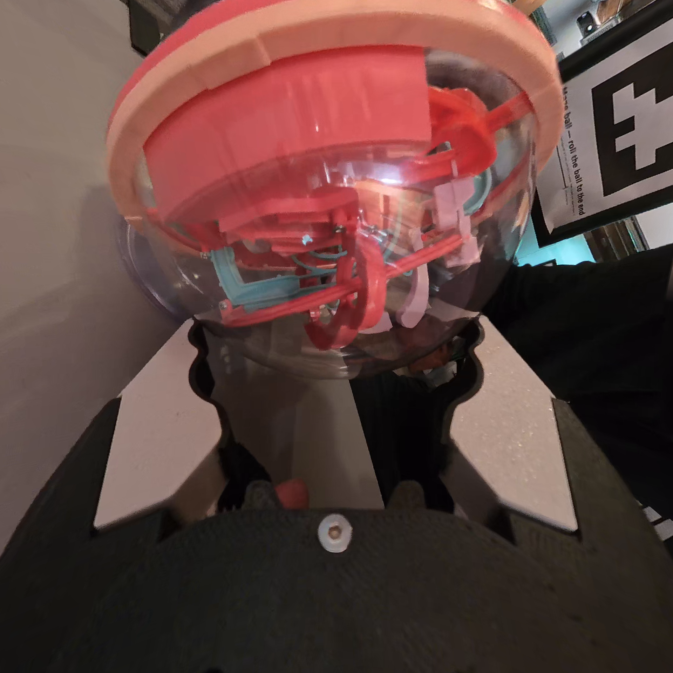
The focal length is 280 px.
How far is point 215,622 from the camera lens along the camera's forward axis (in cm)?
4.0

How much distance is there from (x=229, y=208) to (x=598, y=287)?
438 mm

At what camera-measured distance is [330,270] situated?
0.252 ft

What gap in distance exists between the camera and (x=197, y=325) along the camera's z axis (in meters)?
0.116

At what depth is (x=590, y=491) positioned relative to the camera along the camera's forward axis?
2.31 inches

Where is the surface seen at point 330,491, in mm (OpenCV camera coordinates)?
(-4, 118, 215)

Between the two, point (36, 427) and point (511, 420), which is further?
point (36, 427)

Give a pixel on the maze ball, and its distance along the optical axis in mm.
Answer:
[327, 204], 65 mm

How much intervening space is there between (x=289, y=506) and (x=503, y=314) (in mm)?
397

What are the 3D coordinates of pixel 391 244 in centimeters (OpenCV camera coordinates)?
(1.4, -2.4, 7.3)

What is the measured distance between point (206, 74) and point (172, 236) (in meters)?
0.040

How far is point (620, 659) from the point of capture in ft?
0.130

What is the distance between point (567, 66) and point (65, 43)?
50.7cm

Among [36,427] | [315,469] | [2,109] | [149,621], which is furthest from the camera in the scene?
[315,469]

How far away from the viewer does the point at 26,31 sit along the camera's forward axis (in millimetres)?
145

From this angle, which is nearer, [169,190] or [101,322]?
[169,190]

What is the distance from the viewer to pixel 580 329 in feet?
1.151

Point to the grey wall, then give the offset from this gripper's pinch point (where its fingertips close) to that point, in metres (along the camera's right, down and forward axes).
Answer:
(54, 182), offset (-0.135, -0.059, -0.016)

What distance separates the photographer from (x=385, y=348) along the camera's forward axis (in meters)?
0.099
